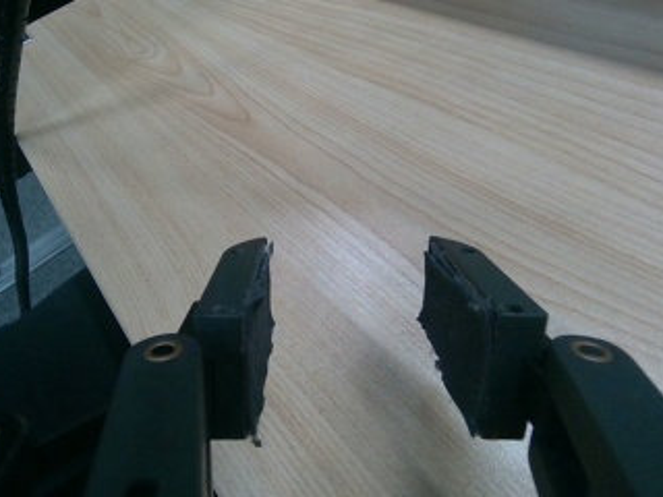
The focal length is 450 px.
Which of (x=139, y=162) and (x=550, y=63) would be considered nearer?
(x=550, y=63)

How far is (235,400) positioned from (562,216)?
0.13 m

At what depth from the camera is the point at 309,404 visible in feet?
0.44

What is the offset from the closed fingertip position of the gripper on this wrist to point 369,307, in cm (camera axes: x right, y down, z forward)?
(0.9, 1.1, 3.7)

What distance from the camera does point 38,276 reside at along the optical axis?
1.21 metres

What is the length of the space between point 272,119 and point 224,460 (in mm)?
158

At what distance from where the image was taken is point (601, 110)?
0.18 meters

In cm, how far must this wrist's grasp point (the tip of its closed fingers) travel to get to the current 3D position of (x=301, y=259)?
5.7

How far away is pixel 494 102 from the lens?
19.6 cm

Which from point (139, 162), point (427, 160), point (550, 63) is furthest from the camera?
point (139, 162)

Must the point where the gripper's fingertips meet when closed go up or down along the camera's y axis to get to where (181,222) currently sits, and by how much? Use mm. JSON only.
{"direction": "up", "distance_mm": 20}

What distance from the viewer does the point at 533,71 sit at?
20.3cm

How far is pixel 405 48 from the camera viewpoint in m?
0.23

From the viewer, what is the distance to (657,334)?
0.416 feet

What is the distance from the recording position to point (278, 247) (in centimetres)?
17.3

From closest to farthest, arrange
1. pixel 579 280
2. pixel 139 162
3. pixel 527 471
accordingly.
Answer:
pixel 527 471 < pixel 579 280 < pixel 139 162

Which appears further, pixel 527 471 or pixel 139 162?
pixel 139 162

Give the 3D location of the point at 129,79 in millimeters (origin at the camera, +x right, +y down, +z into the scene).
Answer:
(-129, -108, 281)

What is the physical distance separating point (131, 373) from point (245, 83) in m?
0.22

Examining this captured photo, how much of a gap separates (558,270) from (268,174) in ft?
0.39

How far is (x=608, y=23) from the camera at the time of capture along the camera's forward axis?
0.21 metres

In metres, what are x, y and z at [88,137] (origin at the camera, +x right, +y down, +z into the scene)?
(-0.140, -0.064, 0.250)

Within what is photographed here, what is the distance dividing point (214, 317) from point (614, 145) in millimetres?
164

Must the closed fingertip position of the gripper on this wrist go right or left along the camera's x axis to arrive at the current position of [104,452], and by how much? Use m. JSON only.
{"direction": "left", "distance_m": 0.029}

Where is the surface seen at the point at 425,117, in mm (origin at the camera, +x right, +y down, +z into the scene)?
(41, -58, 200)

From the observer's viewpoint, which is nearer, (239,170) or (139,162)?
(239,170)
